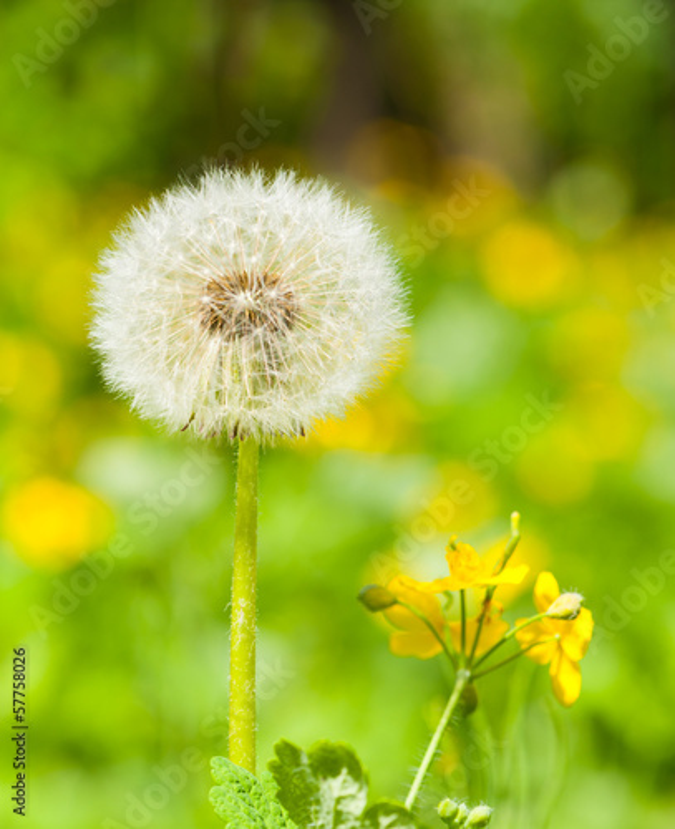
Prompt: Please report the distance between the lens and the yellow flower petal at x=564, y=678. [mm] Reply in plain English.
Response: The depth of the yellow flower petal at x=564, y=678 is 233 millimeters.

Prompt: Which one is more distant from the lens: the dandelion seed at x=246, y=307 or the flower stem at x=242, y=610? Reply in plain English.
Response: Out of the dandelion seed at x=246, y=307 and the flower stem at x=242, y=610, the one further from the camera is the dandelion seed.

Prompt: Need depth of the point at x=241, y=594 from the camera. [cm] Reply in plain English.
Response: The depth of the point at x=241, y=594 is 20.9 centimeters.

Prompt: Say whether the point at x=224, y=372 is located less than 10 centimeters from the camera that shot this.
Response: No

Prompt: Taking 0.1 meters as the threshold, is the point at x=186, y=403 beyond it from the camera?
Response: Yes

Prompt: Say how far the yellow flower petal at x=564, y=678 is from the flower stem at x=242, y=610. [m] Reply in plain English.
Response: The distance of the yellow flower petal at x=564, y=678 from the flower stem at x=242, y=610 is about 0.055 meters.

